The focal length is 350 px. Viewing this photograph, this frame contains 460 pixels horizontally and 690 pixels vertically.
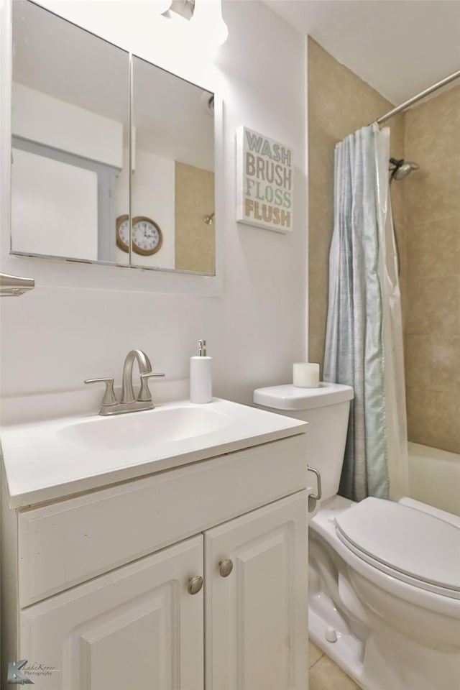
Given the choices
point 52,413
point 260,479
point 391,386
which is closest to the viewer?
point 260,479

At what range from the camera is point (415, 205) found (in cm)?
199

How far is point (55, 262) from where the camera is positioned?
35.4 inches

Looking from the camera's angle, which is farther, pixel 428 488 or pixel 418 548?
pixel 428 488

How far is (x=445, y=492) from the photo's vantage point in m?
1.62

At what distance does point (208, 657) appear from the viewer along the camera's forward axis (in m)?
0.66

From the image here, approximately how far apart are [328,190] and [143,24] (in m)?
0.93

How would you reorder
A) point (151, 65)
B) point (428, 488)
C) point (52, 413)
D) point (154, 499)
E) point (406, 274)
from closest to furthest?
point (154, 499)
point (52, 413)
point (151, 65)
point (428, 488)
point (406, 274)

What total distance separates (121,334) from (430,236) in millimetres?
1774

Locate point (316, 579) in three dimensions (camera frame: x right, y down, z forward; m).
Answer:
(0.31, 0.85, 1.26)

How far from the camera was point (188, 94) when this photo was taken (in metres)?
1.15

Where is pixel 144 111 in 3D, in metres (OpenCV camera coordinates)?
(-0.26, -0.70, 1.05)

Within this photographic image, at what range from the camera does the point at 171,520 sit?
2.00 ft

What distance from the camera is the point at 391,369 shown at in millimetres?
1429

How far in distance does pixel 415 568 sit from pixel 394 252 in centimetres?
113

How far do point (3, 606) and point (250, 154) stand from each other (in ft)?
4.77

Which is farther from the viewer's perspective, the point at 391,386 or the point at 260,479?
the point at 391,386

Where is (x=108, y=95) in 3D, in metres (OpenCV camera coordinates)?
(-0.34, -0.70, 0.98)

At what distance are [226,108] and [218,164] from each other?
0.23m

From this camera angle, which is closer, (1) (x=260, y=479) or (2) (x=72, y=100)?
(1) (x=260, y=479)

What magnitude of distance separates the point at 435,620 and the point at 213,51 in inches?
71.3

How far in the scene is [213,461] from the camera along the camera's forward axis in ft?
2.15

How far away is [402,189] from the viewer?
2.04 m
